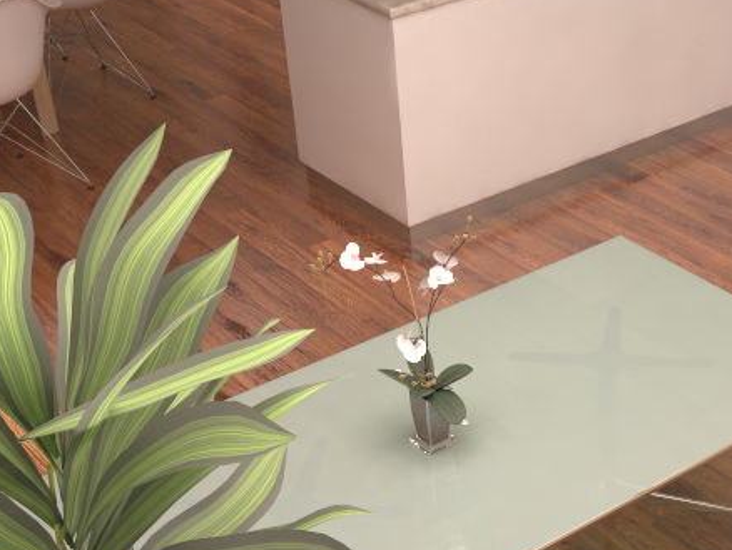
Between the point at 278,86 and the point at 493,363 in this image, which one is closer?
the point at 493,363

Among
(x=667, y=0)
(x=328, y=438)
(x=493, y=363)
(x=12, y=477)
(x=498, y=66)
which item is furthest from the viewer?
(x=667, y=0)

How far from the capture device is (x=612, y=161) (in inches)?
233

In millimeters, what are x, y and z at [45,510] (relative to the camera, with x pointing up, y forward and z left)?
(-234, 1489, 315)

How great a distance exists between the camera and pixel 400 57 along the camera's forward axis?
5115 mm

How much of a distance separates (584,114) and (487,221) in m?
0.57

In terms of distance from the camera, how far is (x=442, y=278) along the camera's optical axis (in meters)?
3.19

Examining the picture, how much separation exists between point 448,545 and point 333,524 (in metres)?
0.27

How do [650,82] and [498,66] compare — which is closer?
[498,66]

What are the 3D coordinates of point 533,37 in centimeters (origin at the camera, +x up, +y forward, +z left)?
(85, 542, -61)

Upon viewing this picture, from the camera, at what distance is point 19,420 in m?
1.47

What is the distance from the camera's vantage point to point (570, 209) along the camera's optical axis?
5640 mm

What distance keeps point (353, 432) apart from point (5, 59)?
8.86 ft

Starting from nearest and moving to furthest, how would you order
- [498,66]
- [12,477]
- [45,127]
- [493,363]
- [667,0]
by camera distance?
[12,477] < [493,363] < [498,66] < [667,0] < [45,127]

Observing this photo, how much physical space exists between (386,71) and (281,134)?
132cm

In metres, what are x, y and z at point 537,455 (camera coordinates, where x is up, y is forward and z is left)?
(-0.41, 3.36, -0.39)

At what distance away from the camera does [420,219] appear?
5.43 meters

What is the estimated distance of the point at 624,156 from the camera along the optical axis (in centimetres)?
594

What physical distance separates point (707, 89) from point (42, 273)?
2712 millimetres

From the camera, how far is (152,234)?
1.53 metres

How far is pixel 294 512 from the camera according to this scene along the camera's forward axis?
325 centimetres

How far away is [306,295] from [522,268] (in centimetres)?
77
